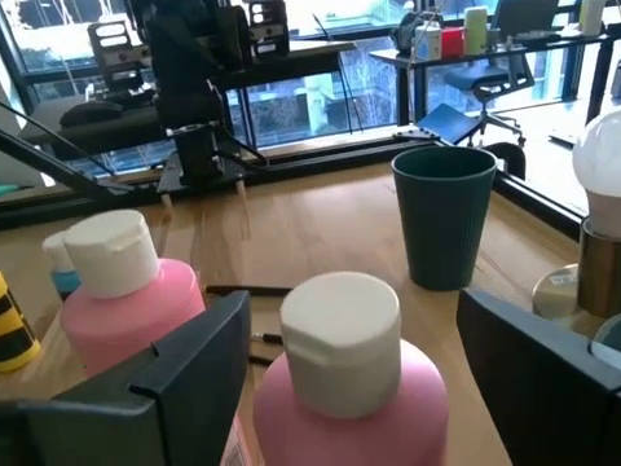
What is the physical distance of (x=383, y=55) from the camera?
8.295 feet

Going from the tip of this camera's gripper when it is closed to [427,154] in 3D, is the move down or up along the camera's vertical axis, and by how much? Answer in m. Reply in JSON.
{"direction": "up", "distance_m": 0.086}

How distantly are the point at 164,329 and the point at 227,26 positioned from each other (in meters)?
0.311

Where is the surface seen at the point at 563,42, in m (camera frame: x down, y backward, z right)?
(-1.006, -2.146, 1.333)

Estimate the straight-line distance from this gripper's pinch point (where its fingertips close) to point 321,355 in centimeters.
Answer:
2.9

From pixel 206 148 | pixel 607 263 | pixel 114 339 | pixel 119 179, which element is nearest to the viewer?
pixel 114 339

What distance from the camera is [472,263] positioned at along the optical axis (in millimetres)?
347

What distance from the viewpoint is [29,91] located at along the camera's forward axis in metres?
3.176

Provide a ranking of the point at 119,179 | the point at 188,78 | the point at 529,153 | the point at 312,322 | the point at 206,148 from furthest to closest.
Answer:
the point at 529,153 > the point at 119,179 > the point at 206,148 > the point at 188,78 > the point at 312,322

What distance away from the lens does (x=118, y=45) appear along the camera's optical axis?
369mm

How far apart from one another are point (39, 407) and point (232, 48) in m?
0.373

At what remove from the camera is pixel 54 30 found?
121.04 inches

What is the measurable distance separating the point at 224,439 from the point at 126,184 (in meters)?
0.637

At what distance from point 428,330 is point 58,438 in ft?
0.996

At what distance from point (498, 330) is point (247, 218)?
46.7cm

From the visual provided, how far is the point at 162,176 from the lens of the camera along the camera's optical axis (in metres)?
0.639

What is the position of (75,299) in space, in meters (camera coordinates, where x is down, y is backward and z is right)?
(0.024, -0.154, -0.085)

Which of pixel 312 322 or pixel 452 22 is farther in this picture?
pixel 452 22

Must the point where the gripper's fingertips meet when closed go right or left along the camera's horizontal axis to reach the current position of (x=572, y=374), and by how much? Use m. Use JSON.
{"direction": "right", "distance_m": 0.027}

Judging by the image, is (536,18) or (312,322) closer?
(312,322)

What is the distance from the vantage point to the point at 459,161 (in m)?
0.355

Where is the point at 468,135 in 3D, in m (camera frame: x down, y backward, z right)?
(-0.745, -3.152, 1.210)

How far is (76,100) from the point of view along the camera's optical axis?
116.6cm

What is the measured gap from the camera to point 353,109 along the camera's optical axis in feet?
11.777

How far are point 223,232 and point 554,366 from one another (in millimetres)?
464

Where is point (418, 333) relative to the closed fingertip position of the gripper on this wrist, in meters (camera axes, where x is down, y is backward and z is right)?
(0.057, -0.204, 0.068)

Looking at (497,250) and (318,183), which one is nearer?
(497,250)
